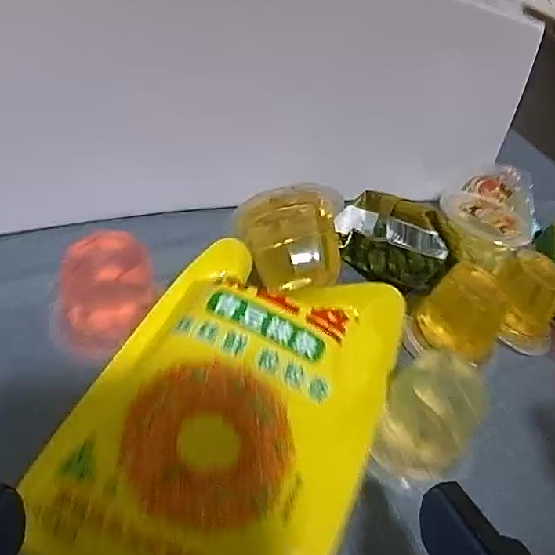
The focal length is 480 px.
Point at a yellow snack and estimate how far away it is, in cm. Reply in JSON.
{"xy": [197, 484], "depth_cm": 12.4}
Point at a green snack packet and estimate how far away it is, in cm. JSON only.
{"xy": [389, 237], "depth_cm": 17.9}
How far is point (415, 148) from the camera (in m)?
0.215
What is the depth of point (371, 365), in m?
0.145
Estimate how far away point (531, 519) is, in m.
0.135
